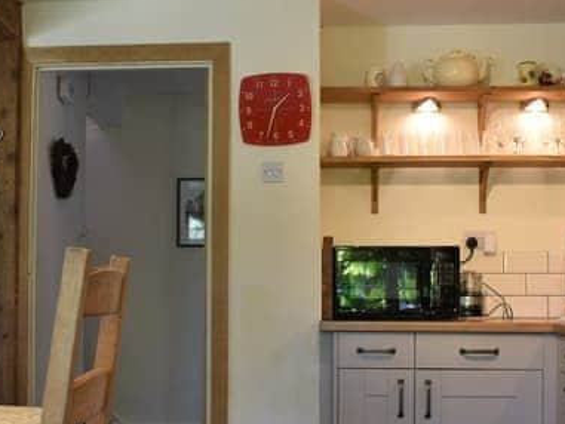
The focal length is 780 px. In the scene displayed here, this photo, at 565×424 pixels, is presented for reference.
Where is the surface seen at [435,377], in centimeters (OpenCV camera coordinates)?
(57, 62, 293)

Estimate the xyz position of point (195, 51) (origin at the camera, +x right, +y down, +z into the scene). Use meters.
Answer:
(-0.36, -0.65, 3.18)

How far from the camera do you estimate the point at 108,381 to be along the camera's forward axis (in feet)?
4.43

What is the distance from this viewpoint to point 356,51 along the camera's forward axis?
360cm

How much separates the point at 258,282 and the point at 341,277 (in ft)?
1.09

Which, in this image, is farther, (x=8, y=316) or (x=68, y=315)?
(x=8, y=316)

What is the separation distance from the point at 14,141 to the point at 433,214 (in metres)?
1.84

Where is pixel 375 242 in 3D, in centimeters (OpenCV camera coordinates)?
(41, 14, 352)

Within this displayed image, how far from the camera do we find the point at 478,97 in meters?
3.45

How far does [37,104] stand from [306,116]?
3.72ft

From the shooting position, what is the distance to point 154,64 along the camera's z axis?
3.19m

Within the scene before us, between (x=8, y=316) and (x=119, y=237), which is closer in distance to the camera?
(x=8, y=316)

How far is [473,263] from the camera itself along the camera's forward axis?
3.51m

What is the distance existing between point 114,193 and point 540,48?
2.39 m

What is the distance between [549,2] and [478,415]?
1.70 meters

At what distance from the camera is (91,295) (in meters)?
1.18

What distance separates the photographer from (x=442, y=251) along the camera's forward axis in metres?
3.13

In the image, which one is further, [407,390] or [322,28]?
[322,28]

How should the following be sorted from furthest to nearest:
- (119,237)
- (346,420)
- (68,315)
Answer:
(119,237), (346,420), (68,315)

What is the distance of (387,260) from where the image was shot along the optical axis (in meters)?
3.09

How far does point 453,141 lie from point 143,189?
188 cm

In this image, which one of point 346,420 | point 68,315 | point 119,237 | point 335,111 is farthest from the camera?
point 119,237

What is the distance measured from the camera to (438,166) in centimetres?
353
